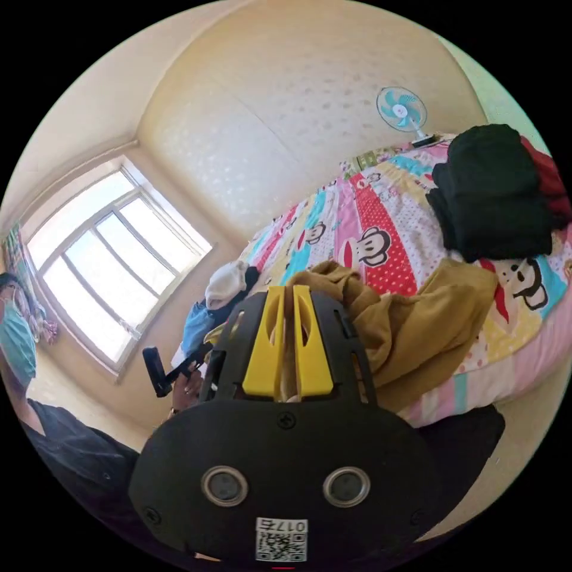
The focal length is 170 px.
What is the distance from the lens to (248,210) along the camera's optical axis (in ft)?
6.349

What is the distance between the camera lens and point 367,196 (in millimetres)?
700

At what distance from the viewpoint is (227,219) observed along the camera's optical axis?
2124 millimetres

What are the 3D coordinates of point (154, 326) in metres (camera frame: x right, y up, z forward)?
(-1.354, -0.353, 1.392)

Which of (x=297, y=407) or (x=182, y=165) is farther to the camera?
(x=182, y=165)

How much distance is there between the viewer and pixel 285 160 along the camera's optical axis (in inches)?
54.54

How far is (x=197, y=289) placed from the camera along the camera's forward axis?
181.9 cm

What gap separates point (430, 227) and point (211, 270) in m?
2.158

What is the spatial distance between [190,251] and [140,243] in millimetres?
705

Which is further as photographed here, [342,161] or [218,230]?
[218,230]

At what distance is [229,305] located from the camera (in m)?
0.835

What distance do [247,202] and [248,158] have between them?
0.550m

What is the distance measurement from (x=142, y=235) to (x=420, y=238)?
2.601m

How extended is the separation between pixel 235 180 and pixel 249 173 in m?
0.216

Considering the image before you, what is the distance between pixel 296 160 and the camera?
1.363 meters

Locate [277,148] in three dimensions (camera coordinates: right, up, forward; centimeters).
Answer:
(-8.3, 142.5, 130.5)

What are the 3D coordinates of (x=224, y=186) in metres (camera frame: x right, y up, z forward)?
(-0.751, 1.297, 1.750)

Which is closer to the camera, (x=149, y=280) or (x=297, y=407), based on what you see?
(x=297, y=407)

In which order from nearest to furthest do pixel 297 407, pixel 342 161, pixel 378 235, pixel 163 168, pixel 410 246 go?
1. pixel 297 407
2. pixel 410 246
3. pixel 378 235
4. pixel 342 161
5. pixel 163 168

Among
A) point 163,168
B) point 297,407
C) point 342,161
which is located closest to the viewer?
point 297,407

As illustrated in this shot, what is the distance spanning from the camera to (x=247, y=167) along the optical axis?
1.520 meters

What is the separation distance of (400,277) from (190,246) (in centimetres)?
245.5

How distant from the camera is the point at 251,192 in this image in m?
1.749
